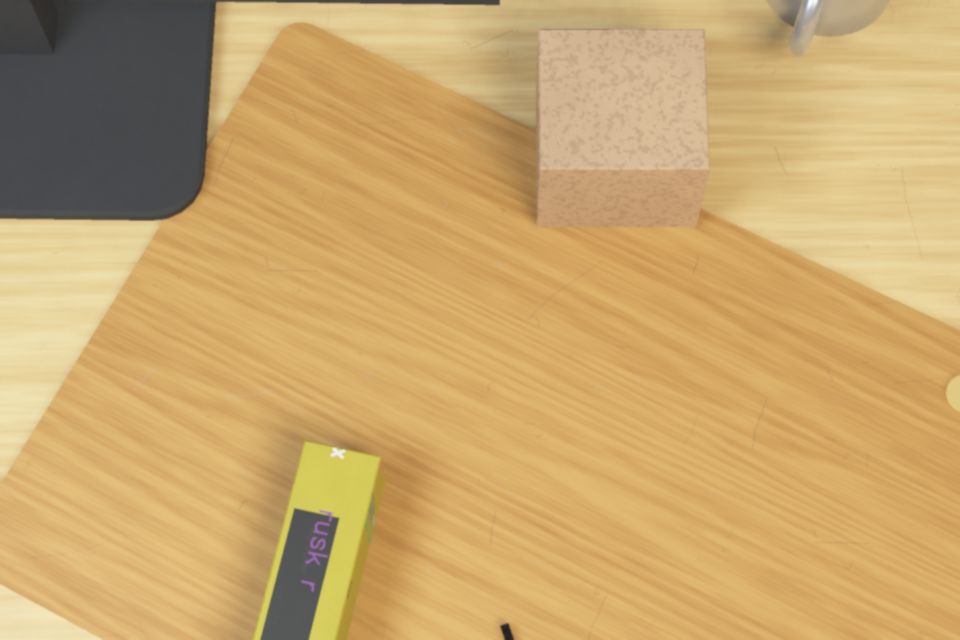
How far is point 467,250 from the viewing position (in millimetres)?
1056

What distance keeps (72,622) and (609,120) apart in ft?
1.167

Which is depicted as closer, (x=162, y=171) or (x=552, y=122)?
(x=552, y=122)

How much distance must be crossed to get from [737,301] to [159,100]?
1.043 feet

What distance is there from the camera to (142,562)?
100.4 cm

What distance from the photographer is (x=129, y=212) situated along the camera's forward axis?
41.51 inches

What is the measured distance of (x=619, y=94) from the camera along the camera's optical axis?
3.286 ft

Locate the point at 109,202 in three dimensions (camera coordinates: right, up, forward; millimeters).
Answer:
(-190, 60, 1056)

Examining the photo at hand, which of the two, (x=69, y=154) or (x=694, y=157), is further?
(x=69, y=154)

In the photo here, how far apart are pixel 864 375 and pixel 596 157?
0.585ft

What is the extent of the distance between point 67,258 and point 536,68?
0.871 feet

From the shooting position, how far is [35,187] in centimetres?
105.9

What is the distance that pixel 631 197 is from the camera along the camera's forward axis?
102.2cm

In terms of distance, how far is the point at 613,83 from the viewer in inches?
39.51

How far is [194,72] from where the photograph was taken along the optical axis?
3.543ft

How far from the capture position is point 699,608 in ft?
3.261

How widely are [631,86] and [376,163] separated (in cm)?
14.9

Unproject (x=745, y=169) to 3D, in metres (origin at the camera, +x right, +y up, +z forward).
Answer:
(0.139, 0.079, 1.073)

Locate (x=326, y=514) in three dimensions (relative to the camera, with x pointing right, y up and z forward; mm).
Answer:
(-72, -91, 966)

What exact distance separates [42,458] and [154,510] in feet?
0.207
